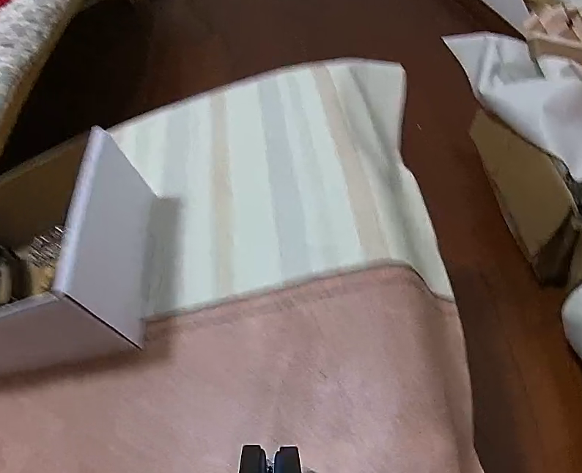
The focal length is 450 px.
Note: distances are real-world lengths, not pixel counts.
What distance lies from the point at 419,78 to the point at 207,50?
2.213ft

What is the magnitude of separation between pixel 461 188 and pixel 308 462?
0.703 meters

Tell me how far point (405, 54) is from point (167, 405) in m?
1.082

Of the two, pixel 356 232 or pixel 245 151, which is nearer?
pixel 356 232

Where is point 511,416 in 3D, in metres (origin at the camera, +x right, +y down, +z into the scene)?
(0.309, 0.230, 0.534)

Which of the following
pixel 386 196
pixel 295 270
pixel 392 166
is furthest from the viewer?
pixel 392 166

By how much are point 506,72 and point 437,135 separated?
0.250 m

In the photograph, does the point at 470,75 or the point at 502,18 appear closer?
the point at 470,75

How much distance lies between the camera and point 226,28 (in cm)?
139.6

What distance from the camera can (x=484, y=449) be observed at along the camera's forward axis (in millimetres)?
518

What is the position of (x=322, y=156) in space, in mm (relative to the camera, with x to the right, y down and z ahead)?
(20, -51, 284)

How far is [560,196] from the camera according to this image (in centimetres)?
50.4

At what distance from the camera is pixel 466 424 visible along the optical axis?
0.198 m

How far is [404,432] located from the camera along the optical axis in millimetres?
177

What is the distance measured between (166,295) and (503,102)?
559 millimetres

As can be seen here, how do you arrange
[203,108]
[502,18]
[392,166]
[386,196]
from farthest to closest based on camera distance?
[502,18]
[203,108]
[392,166]
[386,196]

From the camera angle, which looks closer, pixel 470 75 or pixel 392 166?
pixel 392 166

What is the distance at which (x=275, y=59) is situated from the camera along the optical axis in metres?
1.185

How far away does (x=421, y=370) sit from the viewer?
19.2cm

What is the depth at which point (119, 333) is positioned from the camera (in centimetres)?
21.9

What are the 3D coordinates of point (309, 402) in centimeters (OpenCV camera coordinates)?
(0.9, 7.5, 19.6)

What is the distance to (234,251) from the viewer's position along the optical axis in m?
0.257

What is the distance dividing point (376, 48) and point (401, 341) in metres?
1.077
